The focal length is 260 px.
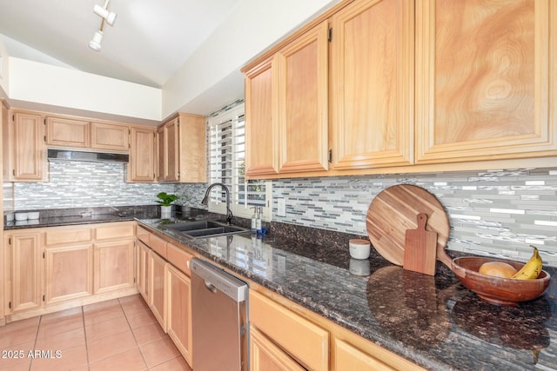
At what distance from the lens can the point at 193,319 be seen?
1.60 m

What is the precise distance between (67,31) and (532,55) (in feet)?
11.7

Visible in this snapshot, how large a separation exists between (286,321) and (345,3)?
1.35 m

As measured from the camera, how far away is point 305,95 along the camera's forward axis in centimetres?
137

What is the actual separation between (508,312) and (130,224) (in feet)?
11.0

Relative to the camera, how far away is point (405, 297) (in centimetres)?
89

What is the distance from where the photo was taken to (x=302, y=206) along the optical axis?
1824 mm

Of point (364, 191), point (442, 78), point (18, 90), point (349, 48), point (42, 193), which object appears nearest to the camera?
point (442, 78)

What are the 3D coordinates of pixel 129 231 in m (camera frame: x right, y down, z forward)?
(-1.75, 0.54, 3.09)

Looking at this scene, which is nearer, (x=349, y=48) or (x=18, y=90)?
(x=349, y=48)

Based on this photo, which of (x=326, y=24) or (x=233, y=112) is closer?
(x=326, y=24)

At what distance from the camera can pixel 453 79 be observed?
0.85 m

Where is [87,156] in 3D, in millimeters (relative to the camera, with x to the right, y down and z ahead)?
(-2174, -327, 3002)

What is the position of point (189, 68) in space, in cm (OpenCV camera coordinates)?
(-86, -113, 254)

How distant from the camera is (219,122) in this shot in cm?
285

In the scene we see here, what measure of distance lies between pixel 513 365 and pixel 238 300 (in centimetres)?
93

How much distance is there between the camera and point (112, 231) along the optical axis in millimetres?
2992

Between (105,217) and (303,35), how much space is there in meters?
3.16

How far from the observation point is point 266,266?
4.08 ft

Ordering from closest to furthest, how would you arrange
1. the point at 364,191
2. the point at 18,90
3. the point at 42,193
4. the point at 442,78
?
the point at 442,78 → the point at 364,191 → the point at 18,90 → the point at 42,193

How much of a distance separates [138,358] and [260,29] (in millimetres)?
2498

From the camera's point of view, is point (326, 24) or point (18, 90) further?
point (18, 90)

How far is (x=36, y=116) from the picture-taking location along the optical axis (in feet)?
9.41
